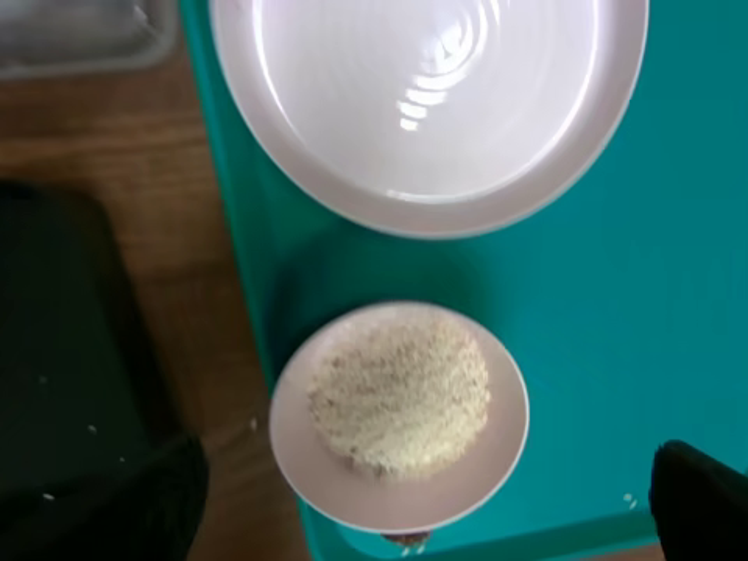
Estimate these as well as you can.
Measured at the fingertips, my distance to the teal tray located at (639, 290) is 22.4 centimetres.
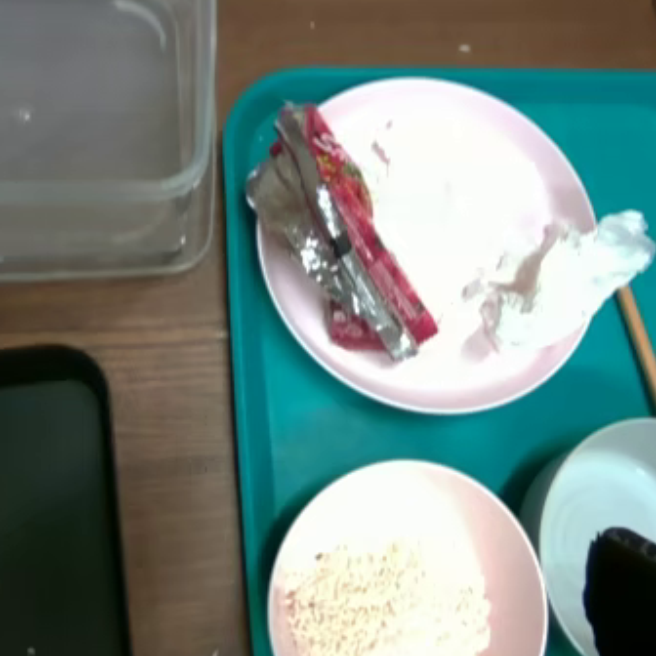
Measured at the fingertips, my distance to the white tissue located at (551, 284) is 25.8 centimetres.
